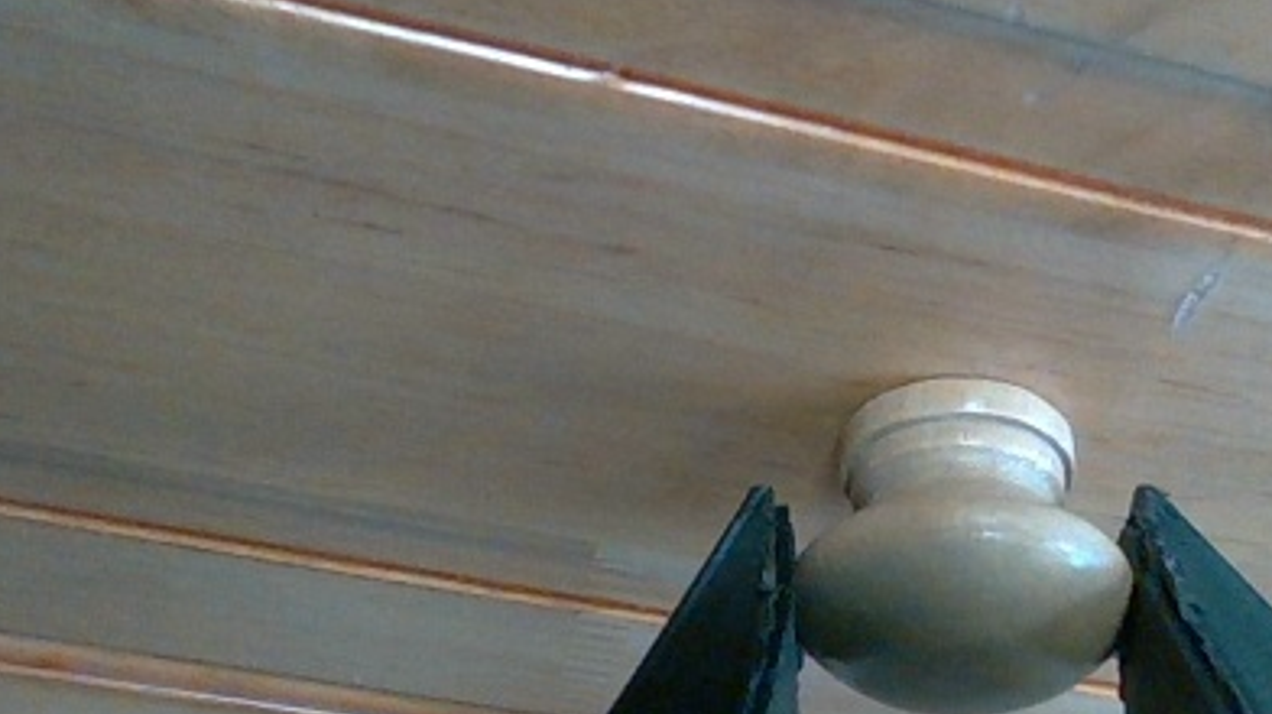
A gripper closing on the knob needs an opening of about 20 mm.
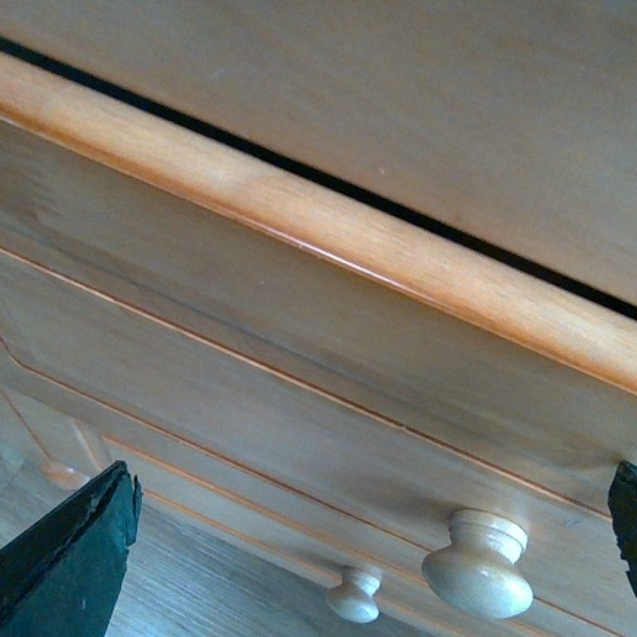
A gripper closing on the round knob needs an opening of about 18 mm.
